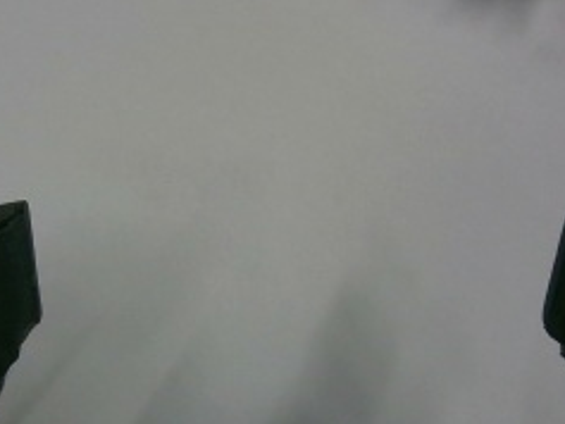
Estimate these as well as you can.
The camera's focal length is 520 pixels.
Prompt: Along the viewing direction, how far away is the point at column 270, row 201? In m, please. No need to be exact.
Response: The depth is 0.18 m.

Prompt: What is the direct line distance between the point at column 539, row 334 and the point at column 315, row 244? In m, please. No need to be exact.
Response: Straight line: 0.08 m.

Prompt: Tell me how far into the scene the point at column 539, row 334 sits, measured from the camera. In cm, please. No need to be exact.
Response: I'd say 17 cm.

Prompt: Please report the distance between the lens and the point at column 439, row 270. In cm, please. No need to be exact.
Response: It's roughly 18 cm from the lens.

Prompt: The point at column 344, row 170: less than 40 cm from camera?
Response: Yes.

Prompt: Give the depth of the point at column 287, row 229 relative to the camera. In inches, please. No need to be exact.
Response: It's 7 in away.

